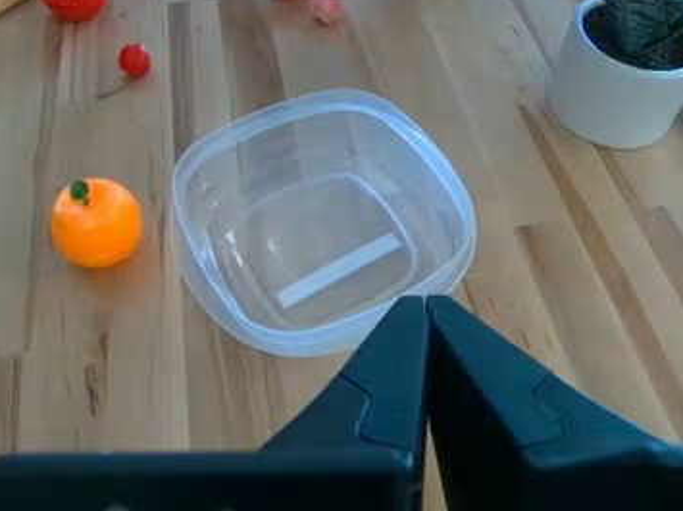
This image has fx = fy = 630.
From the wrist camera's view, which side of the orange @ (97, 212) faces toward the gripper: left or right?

right

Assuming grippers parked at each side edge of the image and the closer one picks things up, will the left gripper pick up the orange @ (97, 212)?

yes

